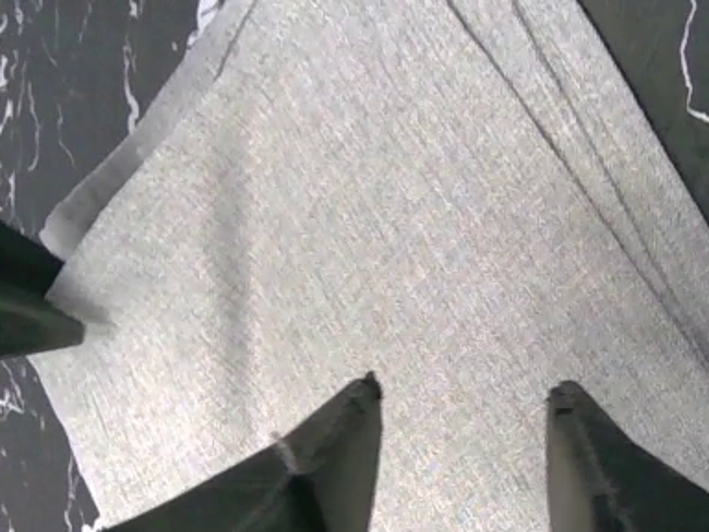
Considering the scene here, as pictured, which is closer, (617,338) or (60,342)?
(617,338)

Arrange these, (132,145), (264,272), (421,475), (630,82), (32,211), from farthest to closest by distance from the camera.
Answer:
1. (32,211)
2. (132,145)
3. (264,272)
4. (421,475)
5. (630,82)

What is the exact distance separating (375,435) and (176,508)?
6.0 cm

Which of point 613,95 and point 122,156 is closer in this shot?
point 613,95

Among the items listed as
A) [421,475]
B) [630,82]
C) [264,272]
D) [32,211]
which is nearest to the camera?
[630,82]

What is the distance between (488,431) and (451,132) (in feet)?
0.28

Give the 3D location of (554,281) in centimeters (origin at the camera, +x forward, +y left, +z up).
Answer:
(20.6, -5.3, -0.4)

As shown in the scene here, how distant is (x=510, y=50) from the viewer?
20.8 centimetres

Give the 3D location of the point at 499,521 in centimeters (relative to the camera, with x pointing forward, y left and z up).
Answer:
(23.0, -4.3, -7.6)

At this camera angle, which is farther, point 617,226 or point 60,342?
point 60,342

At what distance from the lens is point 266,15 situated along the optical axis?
10.73 inches

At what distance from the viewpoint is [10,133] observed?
410 mm

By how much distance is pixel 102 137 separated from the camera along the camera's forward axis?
356 mm

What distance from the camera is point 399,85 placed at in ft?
0.77

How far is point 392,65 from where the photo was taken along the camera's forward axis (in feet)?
0.78

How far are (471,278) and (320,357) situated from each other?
0.07 metres

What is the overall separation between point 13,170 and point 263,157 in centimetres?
18.4

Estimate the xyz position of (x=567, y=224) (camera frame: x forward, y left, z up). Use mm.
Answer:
(201, -55, 11)

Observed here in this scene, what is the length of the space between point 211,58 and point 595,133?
15.3 cm

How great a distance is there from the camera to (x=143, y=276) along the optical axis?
13.05 inches

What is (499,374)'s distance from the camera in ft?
0.73

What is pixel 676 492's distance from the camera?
84 mm

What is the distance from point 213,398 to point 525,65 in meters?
0.18
